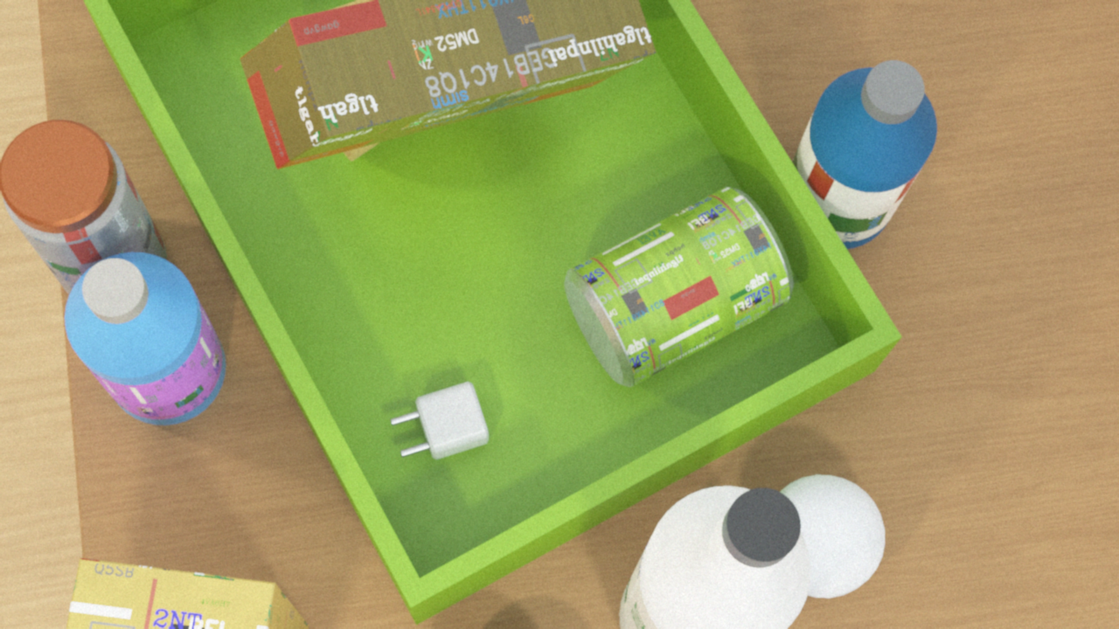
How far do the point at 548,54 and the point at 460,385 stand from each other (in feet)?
0.629

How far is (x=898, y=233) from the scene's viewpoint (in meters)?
1.101

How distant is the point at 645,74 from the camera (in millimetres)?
1120

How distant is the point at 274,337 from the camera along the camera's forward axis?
99.2cm

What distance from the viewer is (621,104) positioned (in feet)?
3.657

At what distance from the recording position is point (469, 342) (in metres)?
1.070

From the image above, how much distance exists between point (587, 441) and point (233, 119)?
28.5cm

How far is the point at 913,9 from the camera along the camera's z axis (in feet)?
3.748

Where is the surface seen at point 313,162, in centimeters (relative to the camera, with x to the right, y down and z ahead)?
(-14.5, -9.0, 109.7)

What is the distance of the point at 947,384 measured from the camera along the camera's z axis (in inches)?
42.36

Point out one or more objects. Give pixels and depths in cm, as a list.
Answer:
- plug (448, 421): 103.0 cm
- can (679, 286): 100.7 cm

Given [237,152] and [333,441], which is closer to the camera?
[333,441]

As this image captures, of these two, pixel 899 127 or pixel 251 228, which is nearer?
pixel 899 127

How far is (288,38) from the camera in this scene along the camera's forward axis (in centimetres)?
91.8

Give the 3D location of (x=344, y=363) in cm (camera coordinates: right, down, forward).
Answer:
(-12.3, 2.8, 106.4)

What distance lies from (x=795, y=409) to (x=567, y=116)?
224 millimetres

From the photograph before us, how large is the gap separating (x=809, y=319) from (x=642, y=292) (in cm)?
12.7
